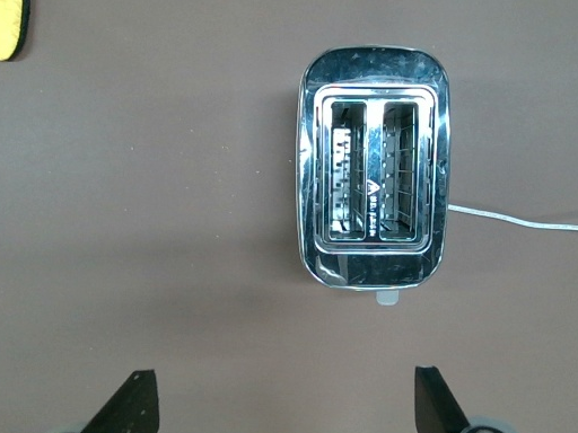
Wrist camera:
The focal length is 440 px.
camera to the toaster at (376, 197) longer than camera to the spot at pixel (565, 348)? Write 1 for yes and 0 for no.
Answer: 0
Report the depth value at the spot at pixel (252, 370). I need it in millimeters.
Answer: ~657mm.
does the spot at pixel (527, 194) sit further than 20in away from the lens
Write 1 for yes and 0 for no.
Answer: 1
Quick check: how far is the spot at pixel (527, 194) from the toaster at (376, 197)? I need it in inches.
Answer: ~11.7in.
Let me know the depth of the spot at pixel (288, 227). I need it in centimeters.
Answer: ~63.0cm.
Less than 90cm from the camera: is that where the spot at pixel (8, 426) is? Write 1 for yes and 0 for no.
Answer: 1
